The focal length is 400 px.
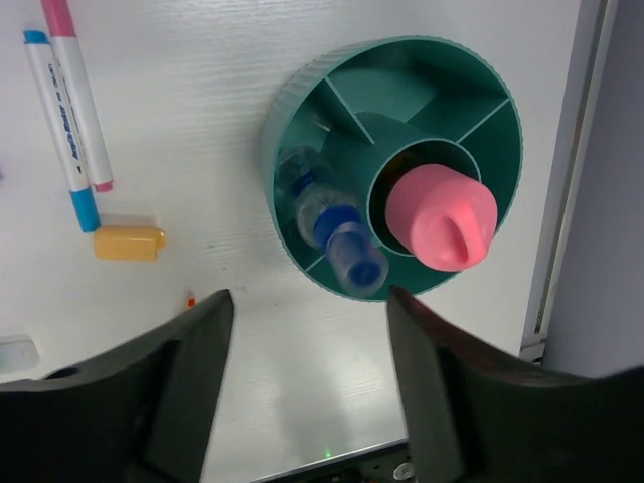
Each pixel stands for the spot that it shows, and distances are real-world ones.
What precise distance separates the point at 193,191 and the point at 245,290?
92mm

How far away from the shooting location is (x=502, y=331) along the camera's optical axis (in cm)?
43.3

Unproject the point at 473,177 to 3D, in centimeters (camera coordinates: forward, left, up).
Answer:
(19.7, -7.4, 3.3)

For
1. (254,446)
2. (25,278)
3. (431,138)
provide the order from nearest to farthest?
1. (431,138)
2. (25,278)
3. (254,446)

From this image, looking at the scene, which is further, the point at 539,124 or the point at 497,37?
the point at 539,124

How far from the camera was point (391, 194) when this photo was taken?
184mm

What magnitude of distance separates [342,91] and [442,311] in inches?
9.36

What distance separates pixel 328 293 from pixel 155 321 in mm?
145

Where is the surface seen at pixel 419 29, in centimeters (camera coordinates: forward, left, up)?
(27.6, -6.7, 15.0)

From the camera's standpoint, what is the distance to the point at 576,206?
0.41 m

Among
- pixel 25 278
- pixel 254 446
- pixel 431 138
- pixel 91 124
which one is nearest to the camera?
pixel 431 138

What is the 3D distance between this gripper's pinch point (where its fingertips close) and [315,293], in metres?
0.20

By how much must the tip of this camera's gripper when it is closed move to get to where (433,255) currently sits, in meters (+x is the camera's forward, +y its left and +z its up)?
(0.023, -0.052, 0.015)

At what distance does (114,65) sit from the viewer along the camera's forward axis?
23.9cm

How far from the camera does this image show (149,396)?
84 millimetres

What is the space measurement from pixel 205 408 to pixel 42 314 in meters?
0.24

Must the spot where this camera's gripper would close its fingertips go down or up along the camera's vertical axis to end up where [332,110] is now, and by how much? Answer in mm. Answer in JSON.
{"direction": "up", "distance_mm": 95}

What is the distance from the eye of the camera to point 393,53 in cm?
25.4

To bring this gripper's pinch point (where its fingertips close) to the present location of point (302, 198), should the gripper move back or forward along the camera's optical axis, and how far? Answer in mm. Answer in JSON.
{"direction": "forward", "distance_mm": 57}

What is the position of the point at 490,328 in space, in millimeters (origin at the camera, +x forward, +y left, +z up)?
(425, -179, -91)

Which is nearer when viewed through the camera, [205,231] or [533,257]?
[205,231]

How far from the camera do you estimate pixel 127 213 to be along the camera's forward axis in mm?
278

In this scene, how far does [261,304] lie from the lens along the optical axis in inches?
13.34

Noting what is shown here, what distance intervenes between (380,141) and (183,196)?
0.15 metres

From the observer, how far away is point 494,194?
245mm

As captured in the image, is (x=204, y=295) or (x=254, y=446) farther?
(x=254, y=446)

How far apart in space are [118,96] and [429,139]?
0.634ft
